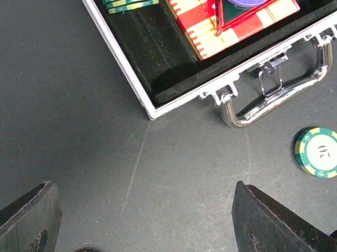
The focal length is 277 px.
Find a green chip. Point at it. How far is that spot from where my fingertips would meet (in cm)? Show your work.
Where the fingertips would meet: pixel (146, 199), depth ~ 9.6 cm
Green chip: pixel (320, 152), depth ~ 21.8 cm
Forward = object depth - fingertip depth = 21.8 - 9.6 = 12.2 cm
Right of the fingertips ~ 13.9 cm
Down from the fingertips ~ 0.5 cm
Total distance = sqrt(forward**2 + right**2 + down**2) = sqrt(12.2**2 + 13.9**2 + 0.5**2) = 18.5 cm
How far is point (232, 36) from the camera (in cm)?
21.0
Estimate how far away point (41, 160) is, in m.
0.212
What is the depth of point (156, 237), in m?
0.208
